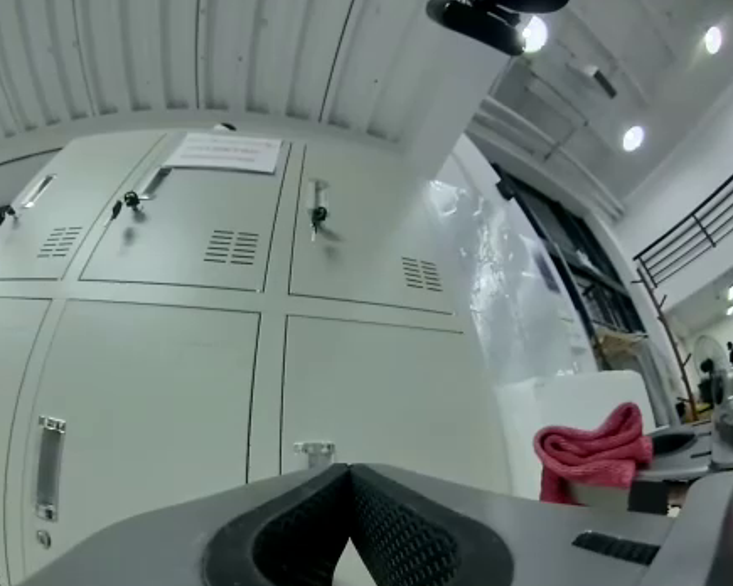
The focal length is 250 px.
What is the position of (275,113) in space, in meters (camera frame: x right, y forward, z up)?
(-0.509, 1.354, 1.093)

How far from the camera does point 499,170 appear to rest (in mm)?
3296

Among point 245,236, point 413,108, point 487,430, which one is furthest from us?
point 413,108

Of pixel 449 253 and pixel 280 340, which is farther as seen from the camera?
pixel 449 253

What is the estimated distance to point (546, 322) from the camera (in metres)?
0.63

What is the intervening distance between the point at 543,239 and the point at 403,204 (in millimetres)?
2741

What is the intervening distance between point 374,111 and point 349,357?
1.63 metres

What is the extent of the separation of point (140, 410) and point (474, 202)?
97.6 centimetres

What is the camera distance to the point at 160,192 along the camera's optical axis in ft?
1.14

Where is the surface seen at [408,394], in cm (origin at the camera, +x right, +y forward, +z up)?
(5.3, 29.0, -12.1)

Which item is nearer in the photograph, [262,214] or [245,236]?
[245,236]

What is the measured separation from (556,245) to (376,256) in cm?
320.8

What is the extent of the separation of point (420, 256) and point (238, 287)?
0.973ft

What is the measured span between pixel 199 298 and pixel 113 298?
114 mm

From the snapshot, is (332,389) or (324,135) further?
(324,135)

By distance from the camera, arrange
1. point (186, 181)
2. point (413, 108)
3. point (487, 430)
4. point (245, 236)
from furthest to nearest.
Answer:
point (413, 108)
point (186, 181)
point (245, 236)
point (487, 430)

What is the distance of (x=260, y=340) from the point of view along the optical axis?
26.6 centimetres

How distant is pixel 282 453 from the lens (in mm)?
206

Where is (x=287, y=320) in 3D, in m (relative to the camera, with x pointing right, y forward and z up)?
(-0.094, 0.292, -0.032)

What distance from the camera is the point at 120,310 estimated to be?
0.22m

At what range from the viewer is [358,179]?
52.7 centimetres

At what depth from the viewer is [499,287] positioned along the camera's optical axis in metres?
0.61

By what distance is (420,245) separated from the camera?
0.46 metres
